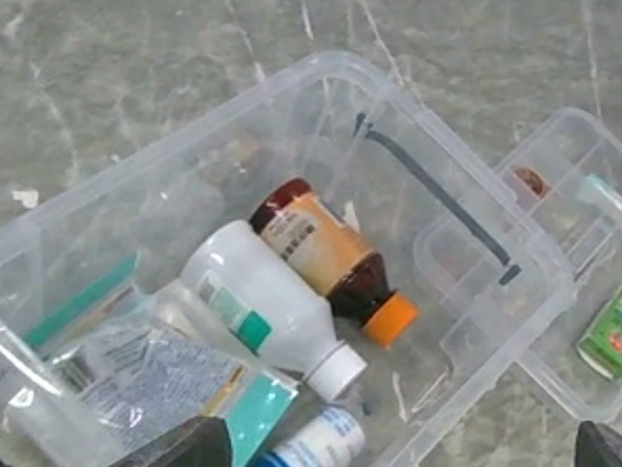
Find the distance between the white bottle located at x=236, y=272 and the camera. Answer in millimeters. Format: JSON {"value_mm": 407}
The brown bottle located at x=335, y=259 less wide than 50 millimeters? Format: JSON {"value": true}
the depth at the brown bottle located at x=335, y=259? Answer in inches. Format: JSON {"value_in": 17.0}
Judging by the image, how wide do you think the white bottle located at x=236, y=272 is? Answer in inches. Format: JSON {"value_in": 1.7}
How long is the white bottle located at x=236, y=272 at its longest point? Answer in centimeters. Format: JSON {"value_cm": 10.1}
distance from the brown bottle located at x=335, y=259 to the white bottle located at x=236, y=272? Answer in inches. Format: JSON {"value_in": 2.1}
